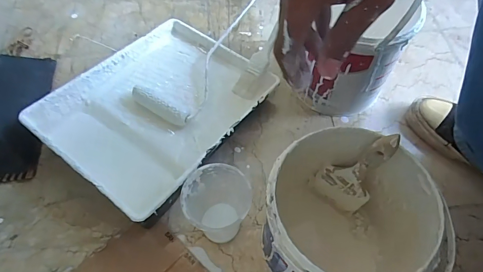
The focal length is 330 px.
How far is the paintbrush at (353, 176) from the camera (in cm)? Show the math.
Opposite edges: (312, 185), (400, 139)
True size parallel to the image plane ≈ 13.2 cm
Apparent size = sqrt((400 - 312)^2 + (185 - 139)^2) = 99 px
Depth = focal length * true size / apparent size = 330 * 13.2 / 99 = 44.0 cm
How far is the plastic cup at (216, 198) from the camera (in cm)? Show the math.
Opposite edges: (217, 162), (217, 243)
True size parallel to the image plane ≈ 11.4 cm
Apparent size = 243 - 162 = 81 px
Depth = focal length * true size / apparent size = 330 * 11.4 / 81 = 46.4 cm
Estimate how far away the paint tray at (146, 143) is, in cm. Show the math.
Opposite edges: (207, 35), (81, 175)
True size parallel to the image plane ≈ 33.1 cm
Apparent size = sqrt((207 - 81)^2 + (175 - 35)^2) = 188 px
Depth = focal length * true size / apparent size = 330 * 33.1 / 188 = 58.1 cm
